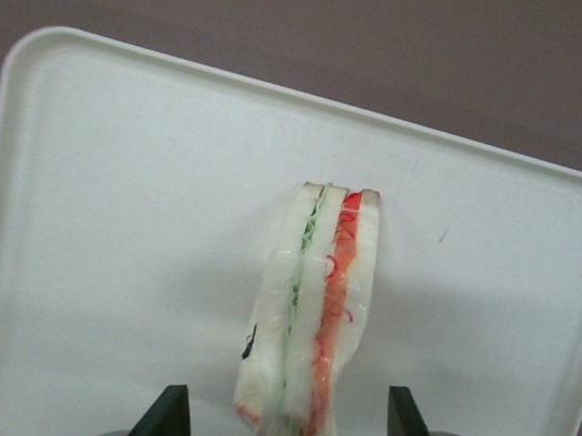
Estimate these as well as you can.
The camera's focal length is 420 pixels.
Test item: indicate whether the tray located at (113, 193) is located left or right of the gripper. left
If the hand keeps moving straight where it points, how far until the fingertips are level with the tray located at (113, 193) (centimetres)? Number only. 9.9
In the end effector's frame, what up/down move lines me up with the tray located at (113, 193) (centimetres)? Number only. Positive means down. -7.9
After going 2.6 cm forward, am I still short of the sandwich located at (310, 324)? yes
